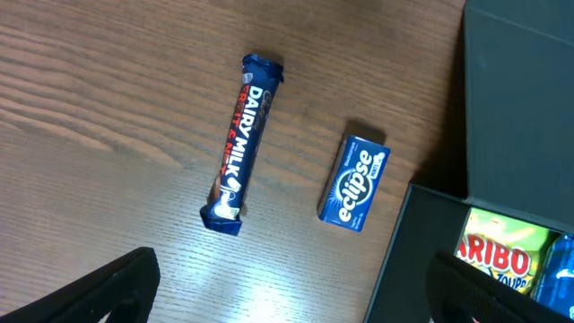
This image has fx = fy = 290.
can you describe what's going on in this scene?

a chocolate bar and a small blue pack lie apart on a brown wood-look surface. to the right there's an open dark box with some colourful packets inside, and two black gripper fingers poke in at the bottom.

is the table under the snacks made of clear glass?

no, it looks like wood

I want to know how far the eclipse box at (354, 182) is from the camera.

About 24.4 cm

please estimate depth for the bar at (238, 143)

About 22.9 cm

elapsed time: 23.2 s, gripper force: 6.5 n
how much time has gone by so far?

23.2 seconds have gone by so far.

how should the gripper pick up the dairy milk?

grip it gently across its narrow width near the middle so the chocolate doesn't snap.

